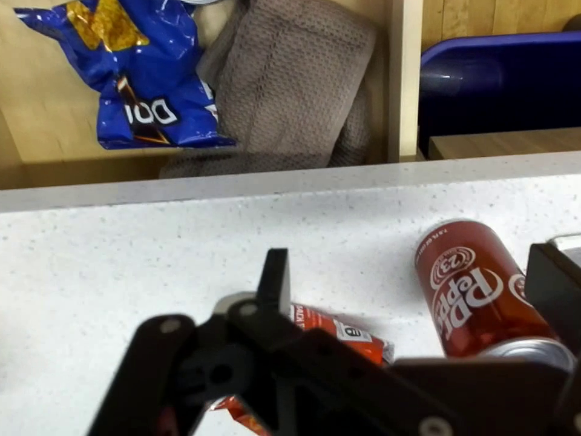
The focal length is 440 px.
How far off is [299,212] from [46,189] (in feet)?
0.57

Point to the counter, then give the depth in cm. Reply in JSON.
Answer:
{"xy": [85, 273], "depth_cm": 31.4}

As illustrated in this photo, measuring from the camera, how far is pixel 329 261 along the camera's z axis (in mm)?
304

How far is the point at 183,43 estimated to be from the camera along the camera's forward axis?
1.109 feet

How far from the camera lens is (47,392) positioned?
37.7 centimetres

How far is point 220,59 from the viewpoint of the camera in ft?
1.18

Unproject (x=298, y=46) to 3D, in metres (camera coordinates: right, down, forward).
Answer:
(0.006, -0.128, 0.333)

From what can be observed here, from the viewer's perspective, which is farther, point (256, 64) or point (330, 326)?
point (256, 64)

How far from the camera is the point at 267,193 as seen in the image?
28.3 cm

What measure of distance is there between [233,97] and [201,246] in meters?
0.14

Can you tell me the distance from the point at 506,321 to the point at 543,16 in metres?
1.08

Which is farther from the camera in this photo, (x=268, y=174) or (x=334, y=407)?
(x=268, y=174)

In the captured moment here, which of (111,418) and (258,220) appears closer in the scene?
(111,418)

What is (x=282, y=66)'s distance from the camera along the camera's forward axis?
343 mm

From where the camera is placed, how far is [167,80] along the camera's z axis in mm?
350

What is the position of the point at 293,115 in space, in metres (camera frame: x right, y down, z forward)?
(0.003, -0.081, 0.354)

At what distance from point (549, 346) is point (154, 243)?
237 millimetres

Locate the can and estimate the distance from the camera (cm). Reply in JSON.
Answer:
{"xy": [470, 291], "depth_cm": 22.6}

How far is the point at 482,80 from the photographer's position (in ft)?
2.19
